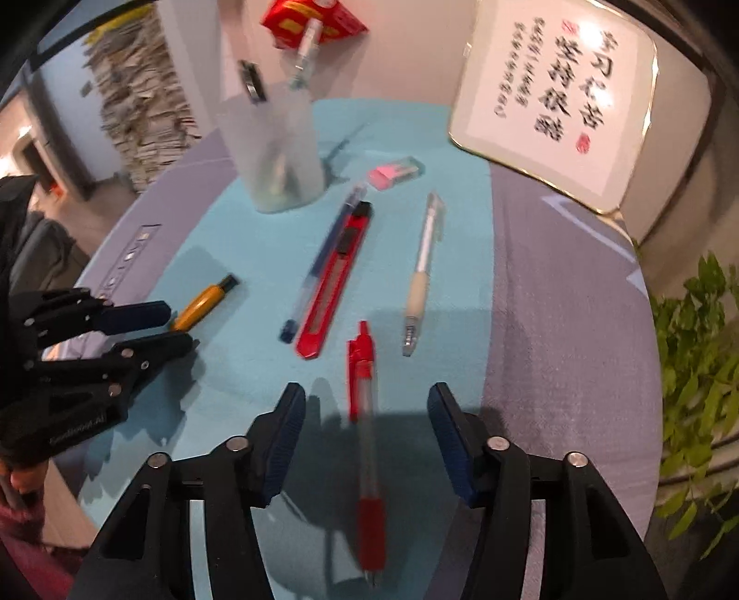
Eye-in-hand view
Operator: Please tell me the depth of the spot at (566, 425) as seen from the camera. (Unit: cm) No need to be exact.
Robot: 12 centimeters.
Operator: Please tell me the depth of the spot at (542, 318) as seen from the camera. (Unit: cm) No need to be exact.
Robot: 15 centimeters.
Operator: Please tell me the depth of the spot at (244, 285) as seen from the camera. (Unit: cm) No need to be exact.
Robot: 18 centimeters.
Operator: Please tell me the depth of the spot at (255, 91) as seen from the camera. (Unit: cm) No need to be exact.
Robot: 16 centimeters.
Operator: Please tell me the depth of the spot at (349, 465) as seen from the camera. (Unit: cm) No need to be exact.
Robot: 12 centimeters.
